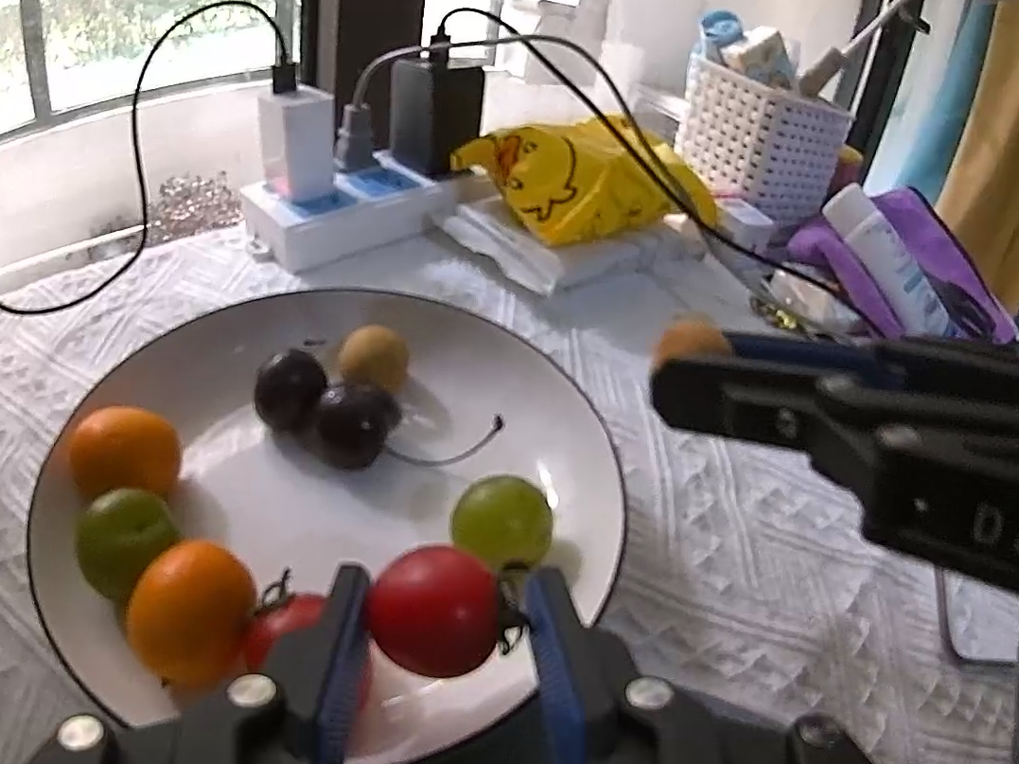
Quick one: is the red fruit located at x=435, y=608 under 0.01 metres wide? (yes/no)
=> No.
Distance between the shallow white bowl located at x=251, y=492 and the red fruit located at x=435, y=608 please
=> 0.098 metres.
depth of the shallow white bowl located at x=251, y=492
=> 0.179 metres.
